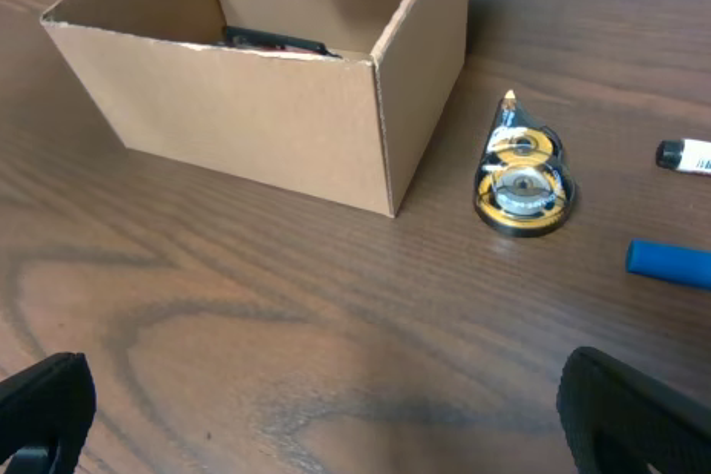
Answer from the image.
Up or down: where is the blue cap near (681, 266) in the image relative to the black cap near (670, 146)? down
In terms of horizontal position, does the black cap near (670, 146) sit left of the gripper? No
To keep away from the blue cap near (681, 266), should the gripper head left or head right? left
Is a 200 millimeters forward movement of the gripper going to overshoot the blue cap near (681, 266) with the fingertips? Yes
